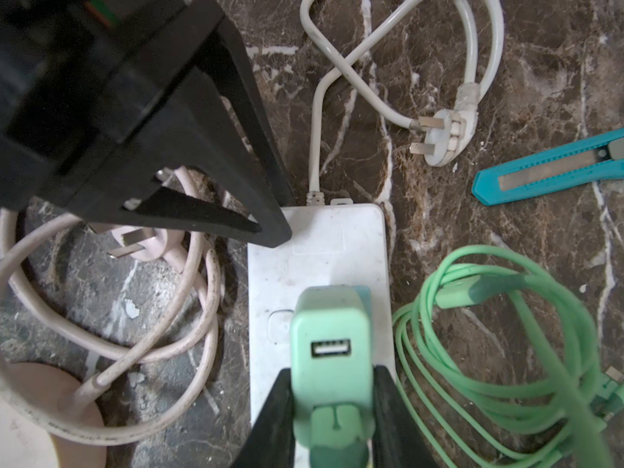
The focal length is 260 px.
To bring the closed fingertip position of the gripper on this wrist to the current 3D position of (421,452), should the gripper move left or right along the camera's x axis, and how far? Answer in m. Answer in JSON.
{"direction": "right", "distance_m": 0.017}

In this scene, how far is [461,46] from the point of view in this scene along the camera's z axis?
0.191 meters

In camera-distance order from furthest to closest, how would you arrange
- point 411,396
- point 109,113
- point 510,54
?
point 510,54
point 411,396
point 109,113

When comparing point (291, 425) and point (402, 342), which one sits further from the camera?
point (402, 342)

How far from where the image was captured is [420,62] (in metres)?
0.190

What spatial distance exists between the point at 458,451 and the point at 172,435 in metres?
0.178

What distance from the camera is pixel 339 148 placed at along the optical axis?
7.24 inches

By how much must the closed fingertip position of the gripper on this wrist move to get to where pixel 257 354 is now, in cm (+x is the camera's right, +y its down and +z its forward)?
(-3.5, 0.9, 4.7)

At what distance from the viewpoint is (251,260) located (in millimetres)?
146

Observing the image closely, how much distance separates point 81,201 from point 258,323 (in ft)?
0.288

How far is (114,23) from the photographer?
0.212ft

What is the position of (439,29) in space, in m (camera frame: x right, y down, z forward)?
(0.098, -0.147, 0.193)

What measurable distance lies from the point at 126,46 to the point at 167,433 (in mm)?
189

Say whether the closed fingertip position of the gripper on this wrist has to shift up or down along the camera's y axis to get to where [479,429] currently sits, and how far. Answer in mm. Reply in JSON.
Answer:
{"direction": "down", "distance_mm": 68}

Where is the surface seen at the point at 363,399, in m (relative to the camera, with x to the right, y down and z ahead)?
(0.016, 0.047, 0.079)

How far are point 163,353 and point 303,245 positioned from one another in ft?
0.332

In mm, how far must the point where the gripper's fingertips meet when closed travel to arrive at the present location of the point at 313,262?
62

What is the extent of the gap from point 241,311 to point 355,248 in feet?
0.276

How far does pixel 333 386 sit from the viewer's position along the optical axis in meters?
0.080

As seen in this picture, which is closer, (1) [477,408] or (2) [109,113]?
(2) [109,113]

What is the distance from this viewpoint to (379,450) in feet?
0.233

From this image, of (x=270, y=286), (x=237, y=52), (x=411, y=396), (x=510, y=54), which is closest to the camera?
(x=237, y=52)

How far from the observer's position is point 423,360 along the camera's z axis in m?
0.168

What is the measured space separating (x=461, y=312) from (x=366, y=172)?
11.1 cm

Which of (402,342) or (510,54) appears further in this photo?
(510,54)

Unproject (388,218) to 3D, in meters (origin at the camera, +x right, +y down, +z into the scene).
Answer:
(0.053, -0.010, 0.178)

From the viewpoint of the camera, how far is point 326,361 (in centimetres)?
8.0
